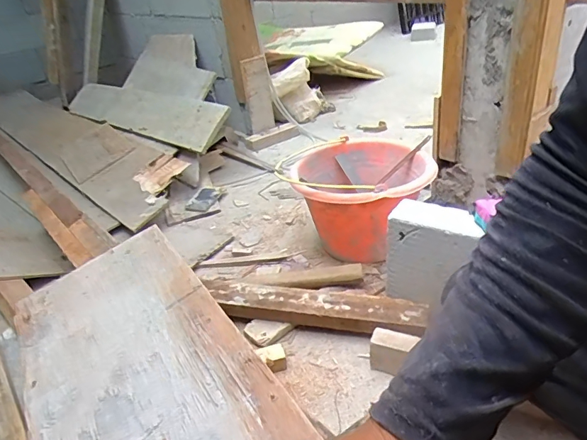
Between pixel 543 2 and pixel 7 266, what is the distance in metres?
1.217

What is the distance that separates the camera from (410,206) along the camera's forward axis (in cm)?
74.3

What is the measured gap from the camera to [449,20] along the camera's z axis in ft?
2.723

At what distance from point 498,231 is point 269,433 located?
280 millimetres

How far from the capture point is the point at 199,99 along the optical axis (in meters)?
1.452

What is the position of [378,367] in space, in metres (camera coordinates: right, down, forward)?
(0.135, 0.235, 0.711)

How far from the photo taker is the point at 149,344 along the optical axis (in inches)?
21.79

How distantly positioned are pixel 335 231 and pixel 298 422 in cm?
52.3

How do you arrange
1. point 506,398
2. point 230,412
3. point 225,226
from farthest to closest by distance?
1. point 225,226
2. point 230,412
3. point 506,398

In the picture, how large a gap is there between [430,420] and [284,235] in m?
0.856

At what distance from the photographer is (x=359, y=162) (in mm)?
1027

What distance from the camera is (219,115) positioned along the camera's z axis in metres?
1.355

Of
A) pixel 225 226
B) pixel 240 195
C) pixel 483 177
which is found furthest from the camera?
pixel 240 195

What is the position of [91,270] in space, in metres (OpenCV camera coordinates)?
(-0.325, 0.081, 0.721)

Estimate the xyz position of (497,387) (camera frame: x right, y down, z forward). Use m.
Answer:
(0.115, 0.095, 0.252)

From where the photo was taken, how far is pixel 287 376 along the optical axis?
0.737 meters

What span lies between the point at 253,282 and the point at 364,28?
1.607 m

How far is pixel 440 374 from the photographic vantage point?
0.247 m

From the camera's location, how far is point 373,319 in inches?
29.62

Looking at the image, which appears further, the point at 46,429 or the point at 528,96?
the point at 528,96

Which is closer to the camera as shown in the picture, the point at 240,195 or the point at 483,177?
the point at 483,177

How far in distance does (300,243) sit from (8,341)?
624 millimetres

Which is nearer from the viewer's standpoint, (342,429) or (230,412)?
(230,412)
